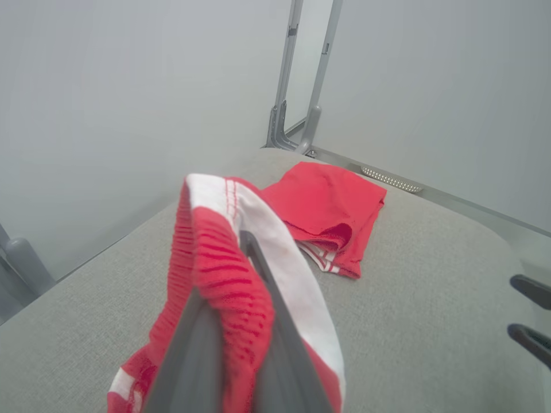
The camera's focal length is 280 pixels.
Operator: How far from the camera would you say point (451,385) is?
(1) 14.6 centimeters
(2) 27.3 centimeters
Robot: 2
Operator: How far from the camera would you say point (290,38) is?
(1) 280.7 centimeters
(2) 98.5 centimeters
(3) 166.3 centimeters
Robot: 2
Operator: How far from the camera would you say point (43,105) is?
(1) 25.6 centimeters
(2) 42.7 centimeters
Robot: 2
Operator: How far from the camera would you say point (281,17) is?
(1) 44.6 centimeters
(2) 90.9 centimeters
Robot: 2
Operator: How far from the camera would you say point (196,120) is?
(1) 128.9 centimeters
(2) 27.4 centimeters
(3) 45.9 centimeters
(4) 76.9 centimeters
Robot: 4
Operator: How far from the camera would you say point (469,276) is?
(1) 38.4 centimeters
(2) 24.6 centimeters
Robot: 1
